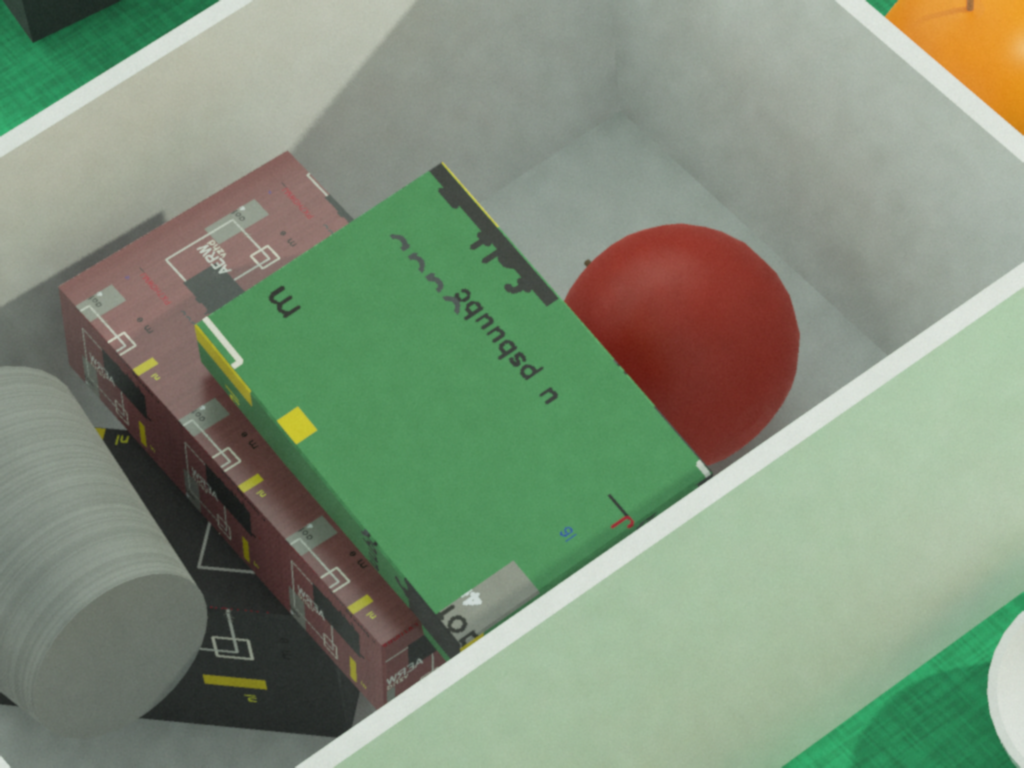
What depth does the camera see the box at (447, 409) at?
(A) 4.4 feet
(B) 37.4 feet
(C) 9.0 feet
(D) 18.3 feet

(A) 4.4 feet

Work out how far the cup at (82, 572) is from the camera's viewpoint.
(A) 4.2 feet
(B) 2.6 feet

(A) 4.2 feet

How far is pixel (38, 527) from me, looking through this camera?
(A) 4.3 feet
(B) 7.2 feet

(A) 4.3 feet

